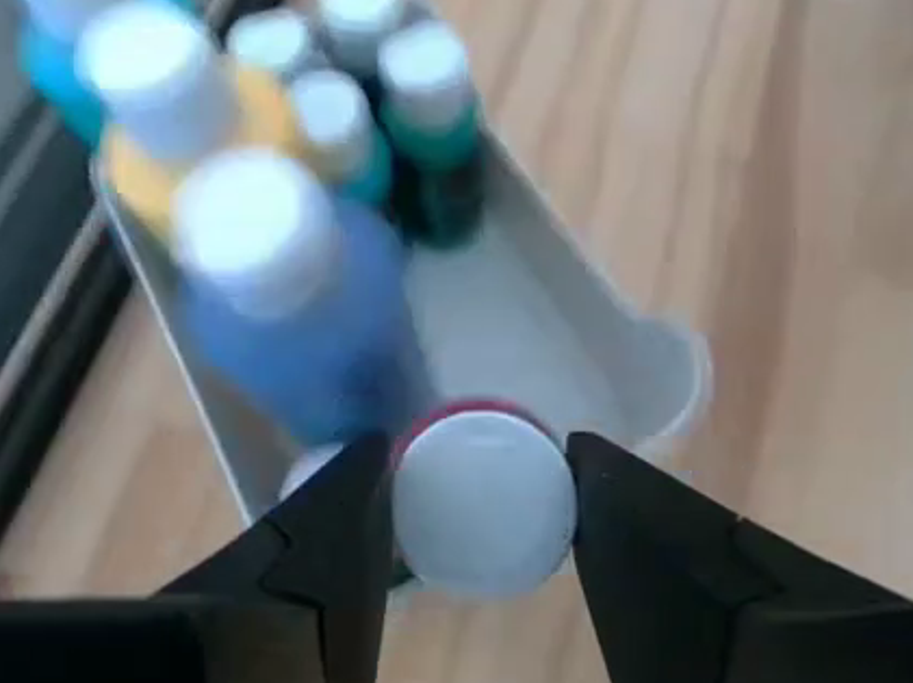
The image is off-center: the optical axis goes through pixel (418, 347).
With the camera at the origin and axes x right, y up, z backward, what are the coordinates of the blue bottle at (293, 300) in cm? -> (-2.4, 0.9, -13.4)
